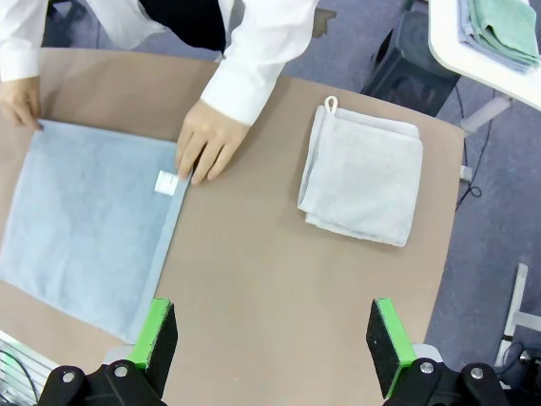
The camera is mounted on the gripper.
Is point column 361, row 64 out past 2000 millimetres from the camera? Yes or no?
no
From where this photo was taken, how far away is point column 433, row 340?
1328 millimetres
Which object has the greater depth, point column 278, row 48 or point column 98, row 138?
point column 98, row 138
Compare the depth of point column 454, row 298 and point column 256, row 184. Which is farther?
point column 454, row 298
